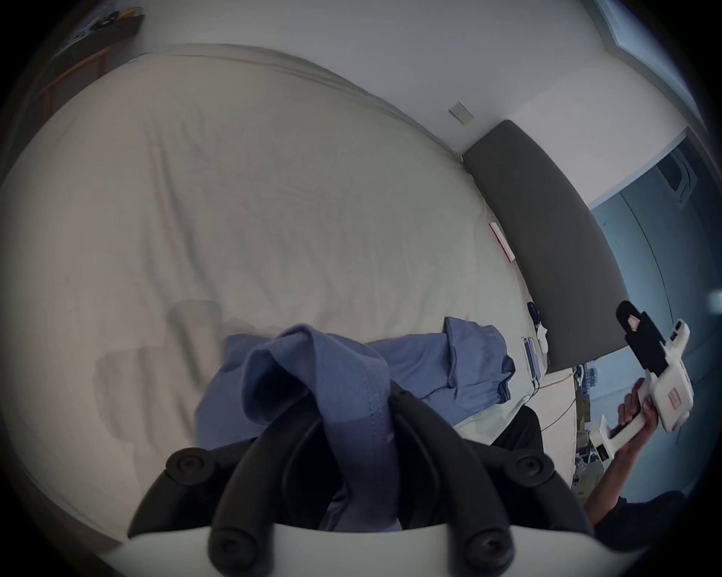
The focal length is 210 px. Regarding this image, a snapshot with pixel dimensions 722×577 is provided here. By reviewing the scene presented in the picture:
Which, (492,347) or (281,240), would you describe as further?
(492,347)

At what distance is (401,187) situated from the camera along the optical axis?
46.9 centimetres

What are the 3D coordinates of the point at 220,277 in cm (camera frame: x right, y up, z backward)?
(-14.0, 1.2, -18.4)

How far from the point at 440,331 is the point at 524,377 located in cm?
46.8

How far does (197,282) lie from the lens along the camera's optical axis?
0.551 ft

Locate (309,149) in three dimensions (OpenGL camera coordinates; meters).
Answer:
(-0.098, 0.266, -0.342)

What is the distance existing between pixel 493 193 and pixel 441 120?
57.6 centimetres

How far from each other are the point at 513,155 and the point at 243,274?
58.75 inches

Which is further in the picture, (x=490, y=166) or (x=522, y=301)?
(x=490, y=166)

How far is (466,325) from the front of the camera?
1.158 ft

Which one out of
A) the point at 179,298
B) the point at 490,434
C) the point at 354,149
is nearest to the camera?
the point at 179,298

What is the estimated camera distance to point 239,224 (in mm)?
216

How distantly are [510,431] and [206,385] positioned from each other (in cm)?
59.5

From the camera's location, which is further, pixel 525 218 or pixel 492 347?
pixel 525 218

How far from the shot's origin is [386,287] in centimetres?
30.9

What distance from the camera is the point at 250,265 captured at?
0.679 feet

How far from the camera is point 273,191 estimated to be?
0.855ft

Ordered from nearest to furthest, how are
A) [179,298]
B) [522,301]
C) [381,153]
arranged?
[179,298], [381,153], [522,301]

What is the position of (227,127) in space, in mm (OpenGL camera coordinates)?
(-233, 282, -252)

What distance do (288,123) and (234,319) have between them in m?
0.42

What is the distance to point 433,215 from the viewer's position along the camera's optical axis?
0.50 metres

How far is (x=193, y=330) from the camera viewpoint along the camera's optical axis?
0.15 meters

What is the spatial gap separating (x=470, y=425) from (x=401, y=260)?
0.32m
